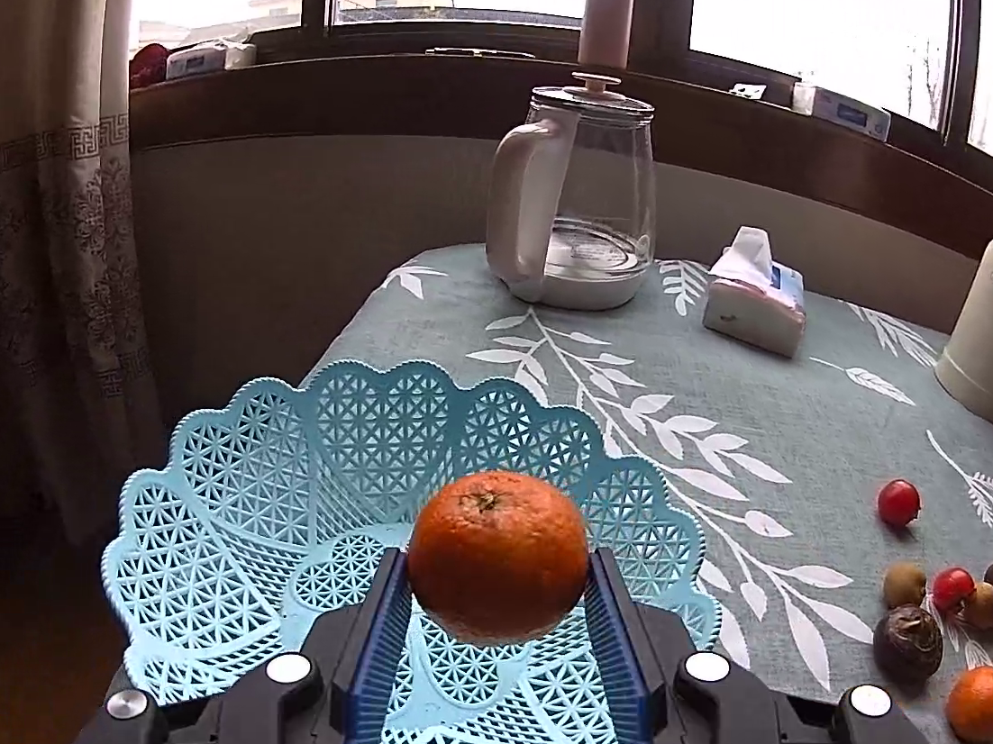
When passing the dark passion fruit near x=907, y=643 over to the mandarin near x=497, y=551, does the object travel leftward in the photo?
Yes.
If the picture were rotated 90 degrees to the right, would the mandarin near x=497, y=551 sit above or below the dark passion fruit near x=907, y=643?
Above.
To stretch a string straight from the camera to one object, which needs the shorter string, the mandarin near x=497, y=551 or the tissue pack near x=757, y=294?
The mandarin.
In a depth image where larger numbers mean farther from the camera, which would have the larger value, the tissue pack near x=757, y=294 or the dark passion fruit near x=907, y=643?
The tissue pack.
